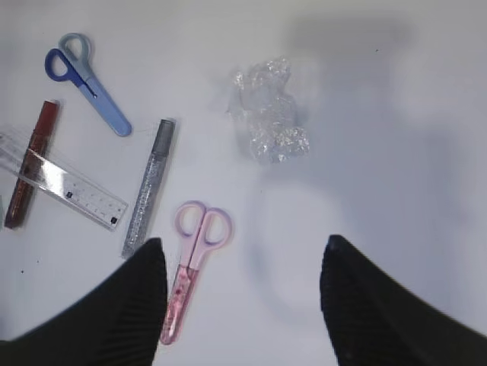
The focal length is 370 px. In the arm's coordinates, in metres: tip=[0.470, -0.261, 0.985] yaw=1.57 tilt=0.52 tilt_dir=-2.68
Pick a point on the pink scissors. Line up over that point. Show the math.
Pink scissors: pixel (196, 244)
Going straight down, the gripper lands at: (295, 207)
Gap right in the image ≈ -0.085 m
Gap up in the image ≈ -0.033 m
Image right, in the arm's axes = (cos(yaw), sin(yaw)) = (cos(1.57), sin(1.57)) = (0.001, 1.000)
Image up, in the arm's axes = (-sin(yaw), cos(yaw)) = (-1.000, 0.001)
Move = gap right × image right + gap up × image up = -0.085 × (0.001, 1.000) + (-0.033) × (-1.000, 0.001) = (0.033, -0.085) m
New position = tip + move = (0.470, -0.261) + (0.033, -0.085) = (0.503, -0.346) m
Length of the move = √(0.033² + (-0.085)²) = 0.091 m
Lined up before moving (within 0.02 m)? 0.091 ≥ 0.02, so no
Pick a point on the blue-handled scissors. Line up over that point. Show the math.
Blue-handled scissors: pixel (80, 74)
Going straight down, the gripper lands at: (295, 207)
Gap right in the image ≈ -0.208 m
Gap up in the image ≈ 0.127 m
Image right, in the arm's axes = (cos(yaw), sin(yaw)) = (cos(1.57), sin(1.57)) = (0.001, 1.000)
Image up, in the arm's axes = (-sin(yaw), cos(yaw)) = (-1.000, 0.001)
Move = gap right × image right + gap up × image up = -0.208 × (0.001, 1.000) + 0.127 × (-1.000, 0.001) = (-0.127, -0.208) m
New position = tip + move = (0.470, -0.261) + (-0.127, -0.208) = (0.343, -0.469) m
Length of the move = √((-0.127)² + (-0.208)²) = 0.244 m
Lined up before moving (within 0.02 m)? 0.244 ≥ 0.02, so no
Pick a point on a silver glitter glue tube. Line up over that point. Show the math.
Silver glitter glue tube: pixel (156, 164)
Going straight down, the gripper lands at: (295, 207)
Gap right in the image ≈ -0.123 m
Gap up in the image ≈ 0.038 m
Image right, in the arm's axes = (cos(yaw), sin(yaw)) = (cos(1.57), sin(1.57)) = (0.001, 1.000)
Image up, in the arm's axes = (-sin(yaw), cos(yaw)) = (-1.000, 0.001)
Move = gap right × image right + gap up × image up = -0.123 × (0.001, 1.000) + 0.038 × (-1.000, 0.001) = (-0.038, -0.123) m
New position = tip + move = (0.470, -0.261) + (-0.038, -0.123) = (0.432, -0.384) m
Length of the move = √((-0.038)² + (-0.123)²) = 0.129 m
Lined up before moving (within 0.02 m)? 0.129 ≥ 0.02, so no
